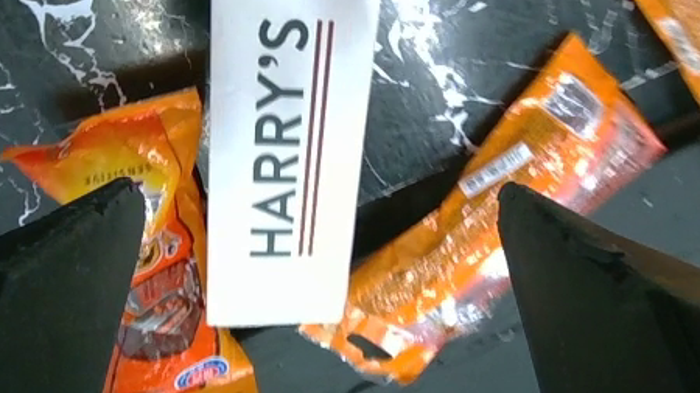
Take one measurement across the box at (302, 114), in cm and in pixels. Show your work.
Real span ≈ 5.4 cm
Endpoints: (210, 113), (364, 116)
Span in pixels = √((364 - 210)² + (116 - 113)²) = 154 px
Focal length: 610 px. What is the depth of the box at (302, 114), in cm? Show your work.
Distance = focal length × real span / span in pixels = 610 × 5.4 / 154 = 21.4 cm
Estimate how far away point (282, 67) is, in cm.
20.7
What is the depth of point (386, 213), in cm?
28.1
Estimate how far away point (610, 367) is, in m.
0.094
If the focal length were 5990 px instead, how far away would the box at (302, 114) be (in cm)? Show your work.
Distance = focal length × real span / span in pixels = 5990 × 5.4 / 154 = 210.0 cm
